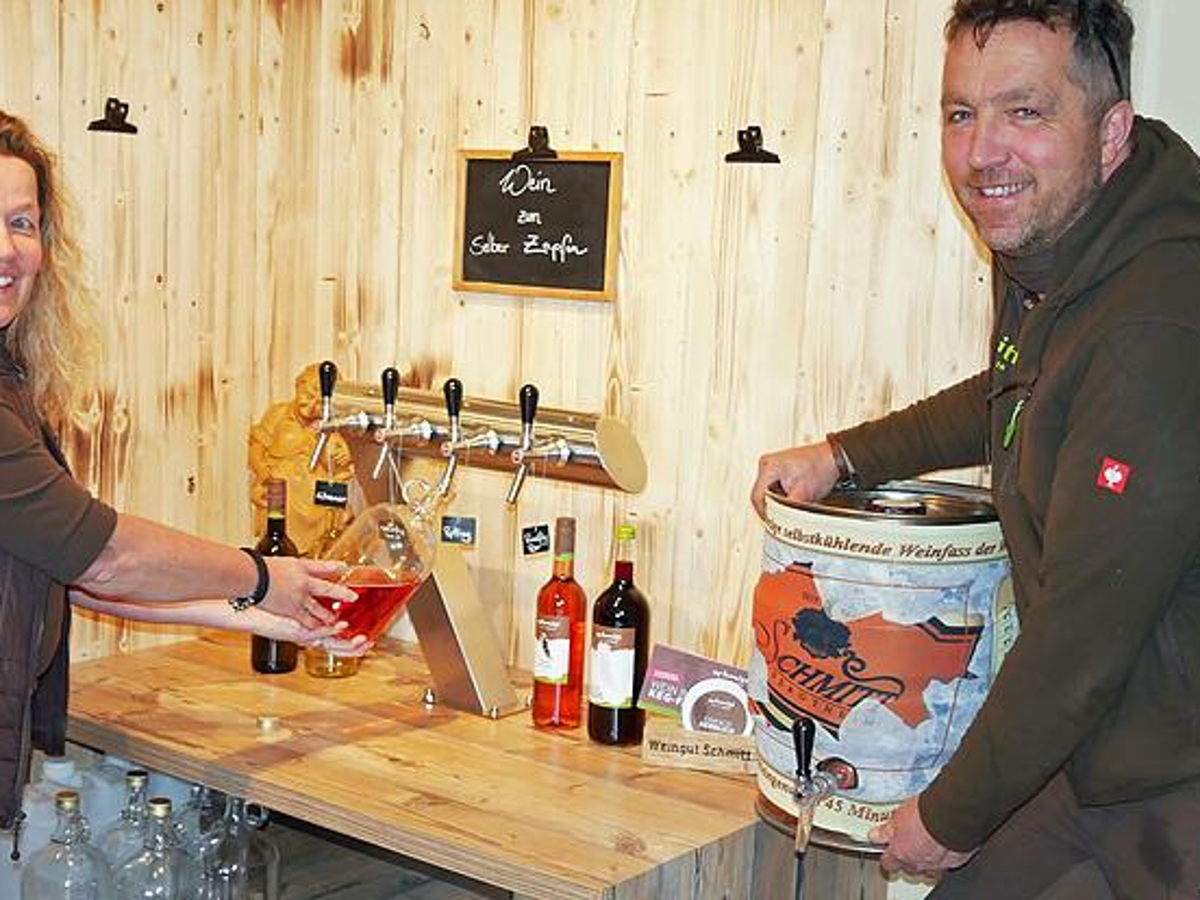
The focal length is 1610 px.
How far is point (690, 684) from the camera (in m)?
2.281
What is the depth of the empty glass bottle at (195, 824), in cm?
239.5
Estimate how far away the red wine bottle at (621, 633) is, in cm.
230.3
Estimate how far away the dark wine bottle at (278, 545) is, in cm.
258.4
